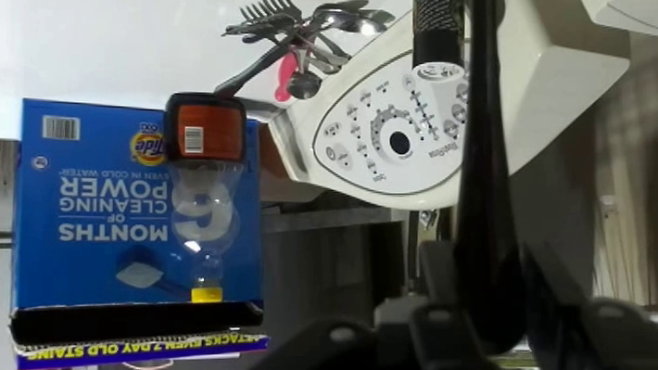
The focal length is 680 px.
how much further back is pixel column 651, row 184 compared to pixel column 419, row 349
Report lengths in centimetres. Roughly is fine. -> 73 cm
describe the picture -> An upside-down view of a blue Tide box and a clear bottle beside a white appliance control panel, with a pile of utensils nearby and dark gripper parts at the bottom.
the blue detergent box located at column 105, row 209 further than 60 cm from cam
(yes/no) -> yes
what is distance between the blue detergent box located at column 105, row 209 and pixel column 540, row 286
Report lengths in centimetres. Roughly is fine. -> 77 cm
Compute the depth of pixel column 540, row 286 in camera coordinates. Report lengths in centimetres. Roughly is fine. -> 15 cm
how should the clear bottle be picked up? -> Grip gently around the body, don't squeeze.
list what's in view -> A blue Tide box, a clear bottle with a yellow tip, a pile of metal utensils, a small pink item, a white control panel with a dial, and a black cylinder.
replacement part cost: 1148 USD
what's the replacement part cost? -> The replacement part costs 1148 USD.
